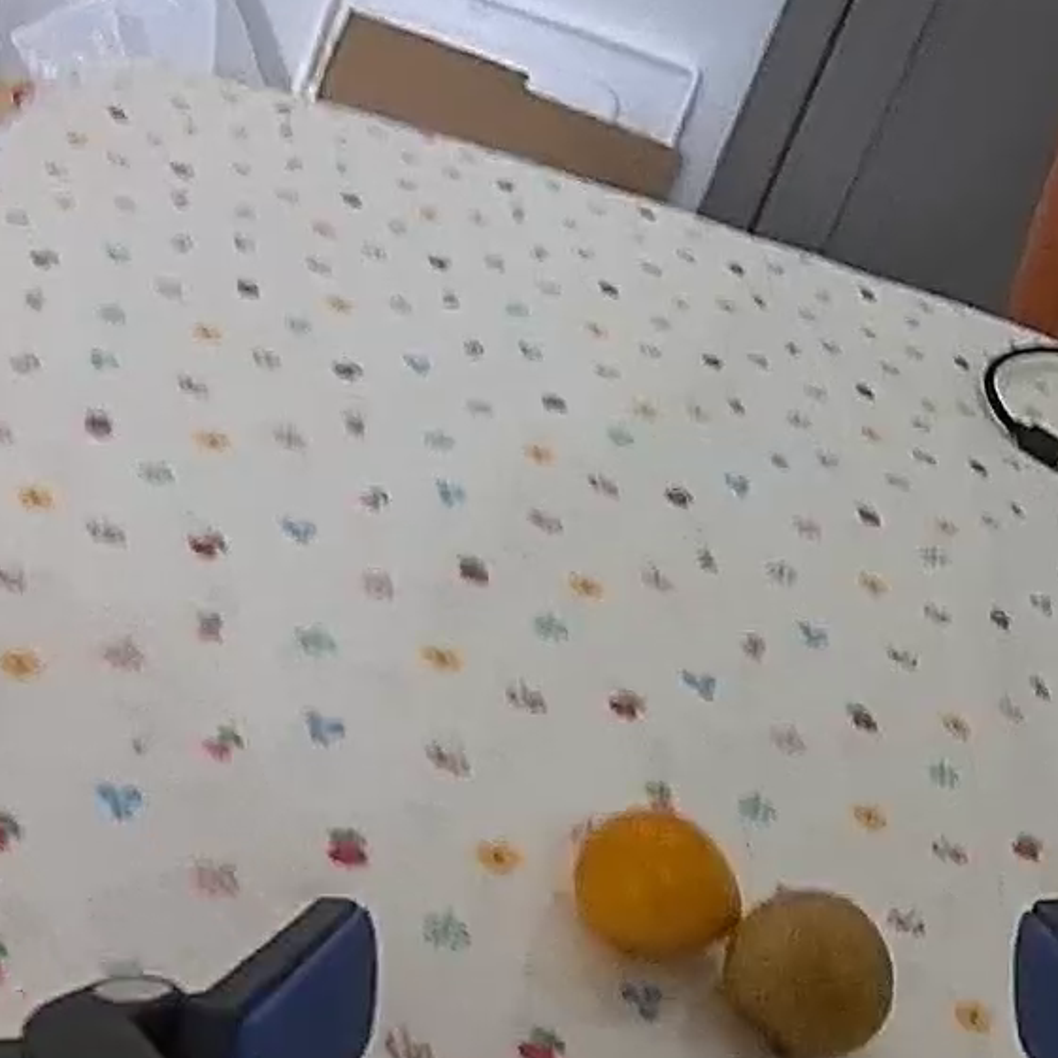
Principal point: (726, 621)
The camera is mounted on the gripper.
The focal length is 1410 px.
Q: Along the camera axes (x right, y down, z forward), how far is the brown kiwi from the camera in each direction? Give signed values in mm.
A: (16, 61, 215)
